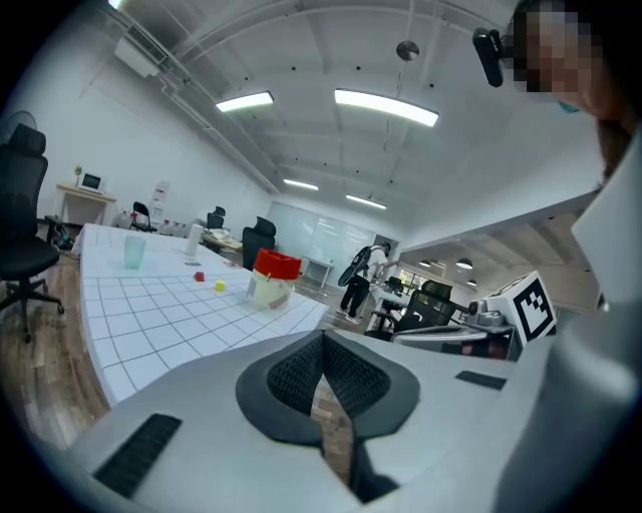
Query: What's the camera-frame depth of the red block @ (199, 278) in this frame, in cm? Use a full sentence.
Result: In camera coordinates, the red block @ (199, 278) has a depth of 50cm.
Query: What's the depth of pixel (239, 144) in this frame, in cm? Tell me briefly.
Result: In camera coordinates, pixel (239, 144) has a depth of 333cm.
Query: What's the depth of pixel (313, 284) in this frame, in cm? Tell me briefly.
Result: In camera coordinates, pixel (313, 284) has a depth of 482cm.
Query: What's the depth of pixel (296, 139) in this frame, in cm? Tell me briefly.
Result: In camera coordinates, pixel (296, 139) has a depth of 365cm.
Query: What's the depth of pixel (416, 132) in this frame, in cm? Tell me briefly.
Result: In camera coordinates, pixel (416, 132) has a depth of 220cm.
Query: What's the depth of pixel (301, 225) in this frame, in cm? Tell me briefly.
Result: In camera coordinates, pixel (301, 225) has a depth of 567cm.
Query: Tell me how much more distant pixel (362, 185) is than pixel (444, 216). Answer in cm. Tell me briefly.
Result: Measured from the camera, pixel (362, 185) sits behind pixel (444, 216) by 202cm.
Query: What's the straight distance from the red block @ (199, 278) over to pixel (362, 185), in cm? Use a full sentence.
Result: The distance of the red block @ (199, 278) from pixel (362, 185) is about 534cm.
